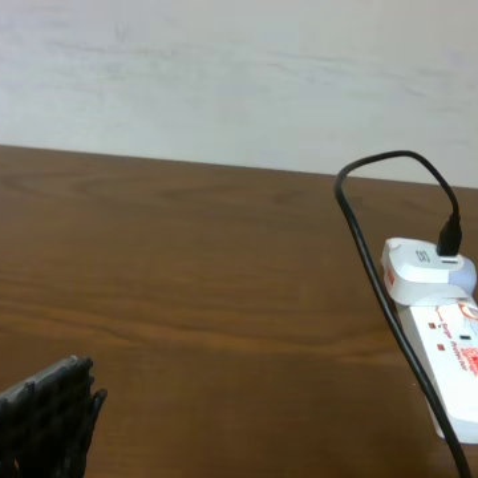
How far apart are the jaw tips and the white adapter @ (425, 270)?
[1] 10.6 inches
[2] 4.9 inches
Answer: [1]
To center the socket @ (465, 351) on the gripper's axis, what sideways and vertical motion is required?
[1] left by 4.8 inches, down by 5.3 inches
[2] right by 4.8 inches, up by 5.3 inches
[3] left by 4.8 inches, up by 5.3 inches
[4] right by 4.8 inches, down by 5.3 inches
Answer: [4]
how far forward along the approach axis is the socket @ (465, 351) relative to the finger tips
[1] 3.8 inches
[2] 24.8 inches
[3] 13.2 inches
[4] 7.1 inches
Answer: [4]
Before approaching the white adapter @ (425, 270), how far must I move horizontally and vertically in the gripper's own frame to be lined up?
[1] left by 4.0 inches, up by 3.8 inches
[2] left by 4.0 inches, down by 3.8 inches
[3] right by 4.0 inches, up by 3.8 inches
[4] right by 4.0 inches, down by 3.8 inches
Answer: [4]
